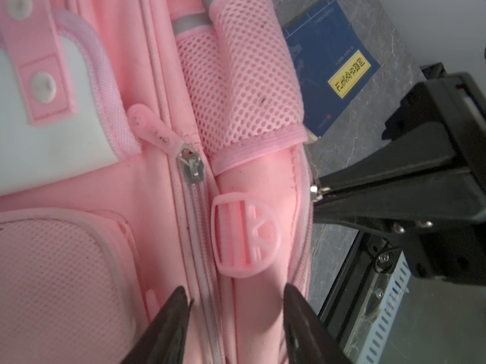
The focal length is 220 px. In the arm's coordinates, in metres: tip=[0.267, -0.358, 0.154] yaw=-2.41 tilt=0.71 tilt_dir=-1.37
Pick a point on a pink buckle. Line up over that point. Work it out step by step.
Pink buckle: at (245, 238)
Going straight down, the gripper lands at: (228, 289)
Error right in the picture ≈ 0.005 m
Error up in the picture ≈ 0.022 m
Picture right, in the arm's axes = (cos(yaw), sin(yaw)) = (cos(-2.41), sin(-2.41)) = (-0.744, -0.668)
Picture up, in the arm's axes = (-sin(yaw), cos(yaw)) = (0.668, -0.744)
Move = error right * picture right + error up * picture up = 0.005 * (-0.744, -0.668) + 0.022 * (0.668, -0.744) = (0.011, -0.020) m
New position = tip + move = (0.267, -0.358) + (0.011, -0.020) = (0.278, -0.378) m
Distance to move = sqrt(0.011^2 + (-0.020)^2) = 0.023 m
Lined up before moving (within 0.02 m)? 0.023 >= 0.02, so no
